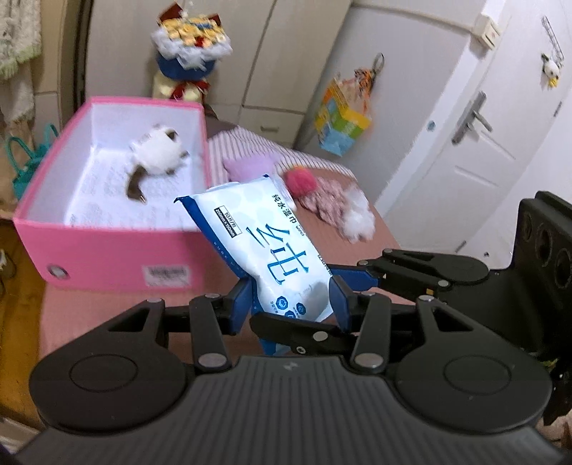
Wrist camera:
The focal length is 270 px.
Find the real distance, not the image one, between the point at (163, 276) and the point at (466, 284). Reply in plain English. Roughly 26.2 cm in a straight line.
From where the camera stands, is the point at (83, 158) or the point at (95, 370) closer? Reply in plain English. Should be the point at (95, 370).
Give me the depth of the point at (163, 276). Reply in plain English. Around 24.2 cm.
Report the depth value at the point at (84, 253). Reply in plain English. 18.8 cm or so.
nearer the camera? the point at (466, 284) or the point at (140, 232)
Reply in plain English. the point at (466, 284)
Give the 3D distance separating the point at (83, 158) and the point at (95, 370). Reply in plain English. They're about 41.8 cm apart.
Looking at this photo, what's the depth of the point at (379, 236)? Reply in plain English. Approximately 49.4 cm.
